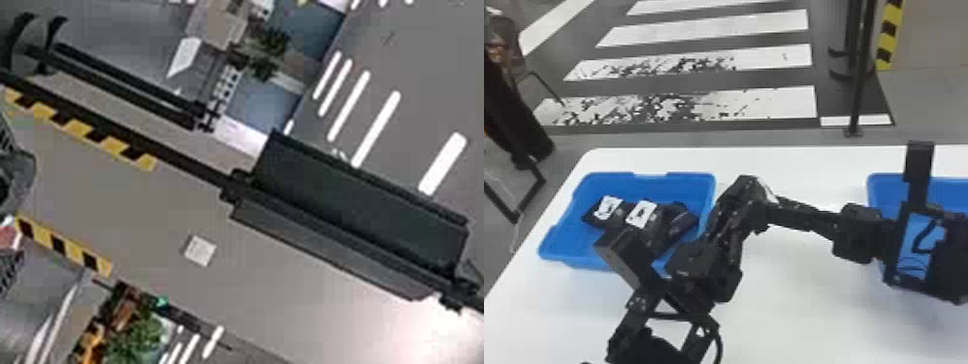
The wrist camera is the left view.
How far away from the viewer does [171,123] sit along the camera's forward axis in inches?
101.15

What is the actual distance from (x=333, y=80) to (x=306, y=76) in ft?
5.73

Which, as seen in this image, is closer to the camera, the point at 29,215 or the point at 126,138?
the point at 126,138

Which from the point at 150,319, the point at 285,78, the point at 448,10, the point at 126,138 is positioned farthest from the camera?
the point at 285,78

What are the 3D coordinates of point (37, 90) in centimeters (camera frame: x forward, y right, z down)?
(162.8, -66.1, -29.7)

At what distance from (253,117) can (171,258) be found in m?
10.26

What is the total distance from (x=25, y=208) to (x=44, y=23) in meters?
0.89

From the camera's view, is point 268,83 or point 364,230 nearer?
point 364,230

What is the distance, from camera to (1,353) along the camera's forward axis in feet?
14.36

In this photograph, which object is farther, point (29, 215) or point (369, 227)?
point (29, 215)

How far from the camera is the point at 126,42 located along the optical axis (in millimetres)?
3917

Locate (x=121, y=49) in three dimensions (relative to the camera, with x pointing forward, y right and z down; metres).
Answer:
(3.859, -0.906, -0.992)

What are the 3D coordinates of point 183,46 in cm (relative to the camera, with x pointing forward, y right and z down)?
(645.9, -72.8, -166.3)

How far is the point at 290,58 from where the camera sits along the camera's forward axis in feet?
40.04

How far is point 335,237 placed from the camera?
1.63 meters

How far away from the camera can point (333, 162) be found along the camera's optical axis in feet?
5.62

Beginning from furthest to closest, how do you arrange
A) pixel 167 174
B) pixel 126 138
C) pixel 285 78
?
pixel 285 78 > pixel 167 174 > pixel 126 138

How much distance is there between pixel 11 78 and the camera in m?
1.61

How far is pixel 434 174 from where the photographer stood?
4.35 m

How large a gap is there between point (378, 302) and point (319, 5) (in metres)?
10.49

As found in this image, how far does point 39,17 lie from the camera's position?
2.25 metres

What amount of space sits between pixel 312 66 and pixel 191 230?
10.35 m

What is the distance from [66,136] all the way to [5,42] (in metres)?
0.48
